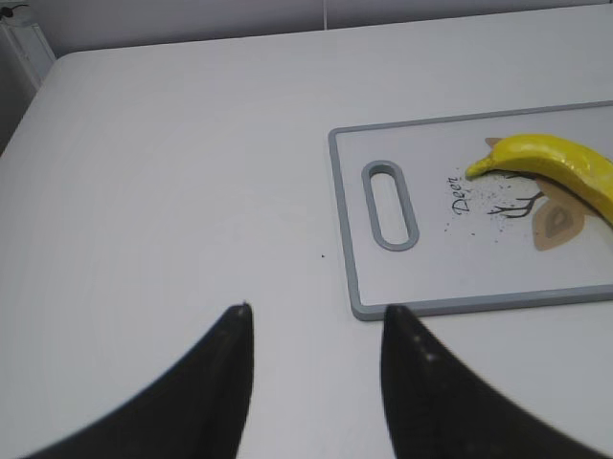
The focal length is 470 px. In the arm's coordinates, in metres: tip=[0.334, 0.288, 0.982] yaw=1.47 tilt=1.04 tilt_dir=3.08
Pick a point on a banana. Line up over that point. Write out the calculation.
Banana: pixel (569, 163)
Where the gripper would land: below the picture
Error right in the picture ~ 0.213 m
Error up in the picture ~ 0.251 m
Picture right, in the arm's axes = (cos(yaw), sin(yaw)) = (cos(1.47), sin(1.47)) = (0.101, 0.995)
Picture up, in the arm's axes = (-sin(yaw), cos(yaw)) = (-0.995, 0.101)
Move = error right * picture right + error up * picture up = 0.213 * (0.101, 0.995) + 0.251 * (-0.995, 0.101) = (-0.228, 0.237) m
Goal = tip + move = (0.334, 0.288) + (-0.228, 0.237) = (0.106, 0.525) m
Length of the move = sqrt((-0.228)**2 + 0.237**2) = 0.329 m
Lined up already (within 0.02 m)? 0.329 >= 0.02, so no
